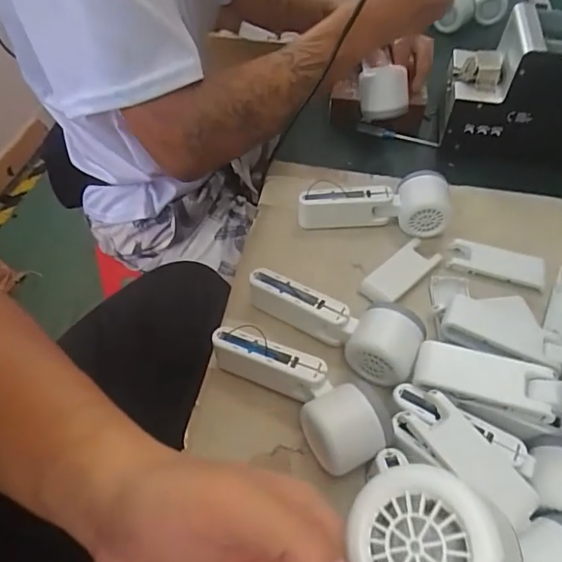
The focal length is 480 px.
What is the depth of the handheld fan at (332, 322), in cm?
43.4
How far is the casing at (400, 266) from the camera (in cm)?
49.5
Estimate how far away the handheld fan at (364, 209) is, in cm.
53.6
